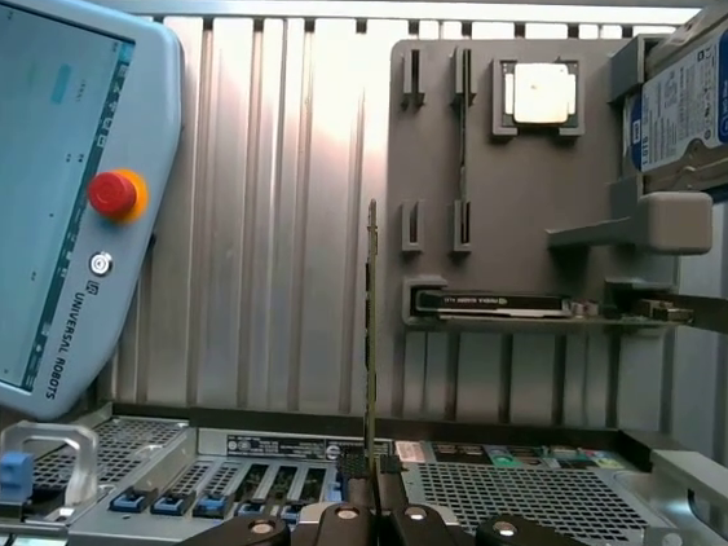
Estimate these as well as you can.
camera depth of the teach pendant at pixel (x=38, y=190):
35.7 cm
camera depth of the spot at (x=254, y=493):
30.9 cm
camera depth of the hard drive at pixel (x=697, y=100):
28.9 cm
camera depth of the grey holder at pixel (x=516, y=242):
37.7 cm
